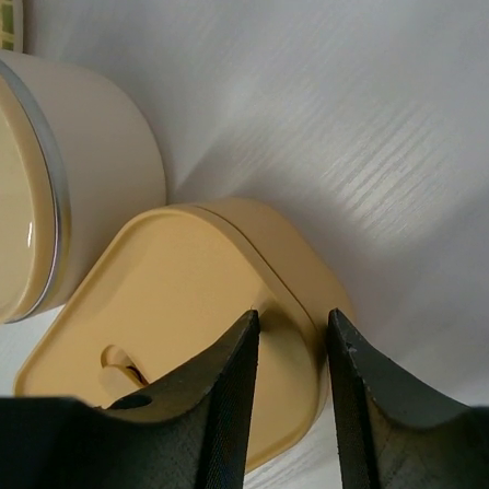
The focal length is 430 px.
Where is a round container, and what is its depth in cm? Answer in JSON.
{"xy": [57, 159], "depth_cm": 15.0}
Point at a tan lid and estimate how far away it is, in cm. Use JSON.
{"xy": [182, 270], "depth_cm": 15.6}
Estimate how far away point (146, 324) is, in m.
0.171
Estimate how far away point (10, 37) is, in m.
0.218
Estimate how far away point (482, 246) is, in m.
0.157
